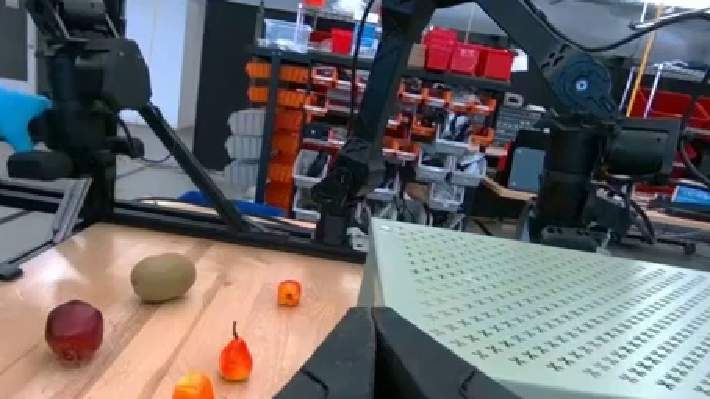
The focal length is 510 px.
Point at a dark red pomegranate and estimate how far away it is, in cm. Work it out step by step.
Location: (74, 326)
Opposite edges: (74, 301), (74, 363)
Size in the image = 363 - 301 = 62 px
Actual size: about 5.1 cm
Distance = focal length * actual size / size in the image = 510 * 5.1 / 62 = 42.0 cm
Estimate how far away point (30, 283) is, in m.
0.541
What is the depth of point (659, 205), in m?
2.511
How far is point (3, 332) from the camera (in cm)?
44.6
